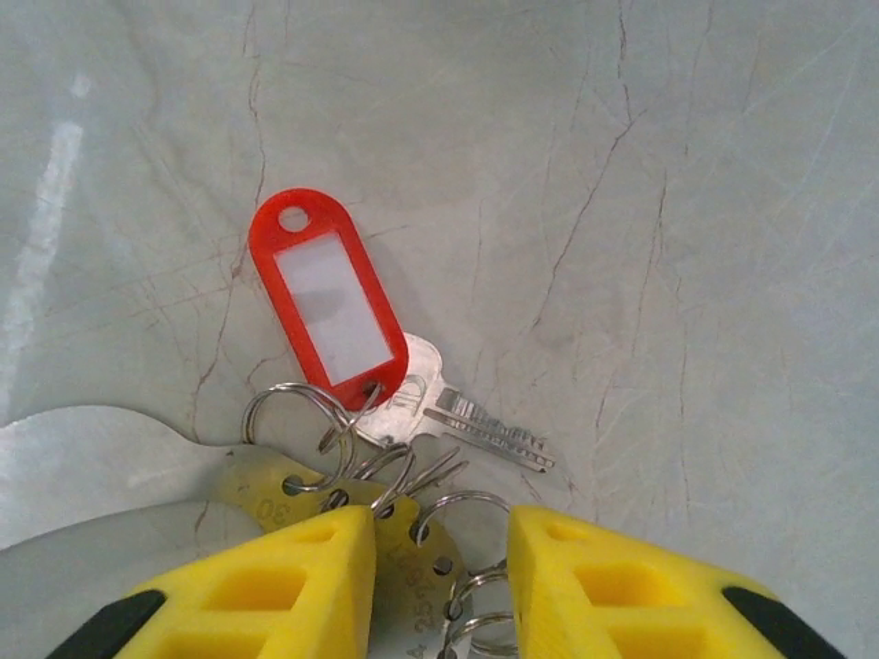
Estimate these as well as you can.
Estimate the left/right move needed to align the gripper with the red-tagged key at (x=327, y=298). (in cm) 2.4 to the left
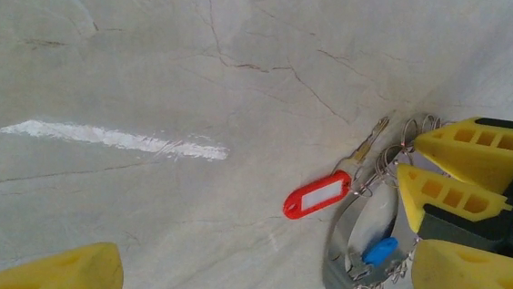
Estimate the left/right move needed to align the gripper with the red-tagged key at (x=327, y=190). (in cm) 3.9 to the right
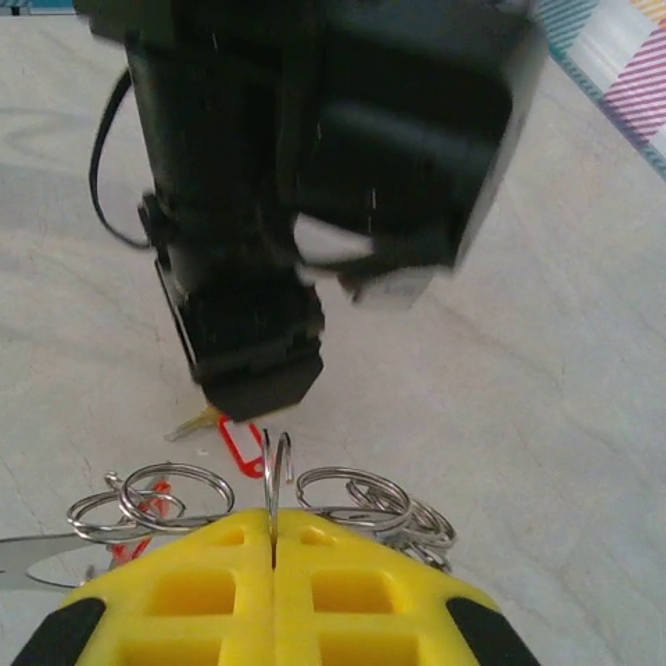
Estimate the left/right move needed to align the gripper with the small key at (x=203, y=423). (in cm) 4.3 to the left
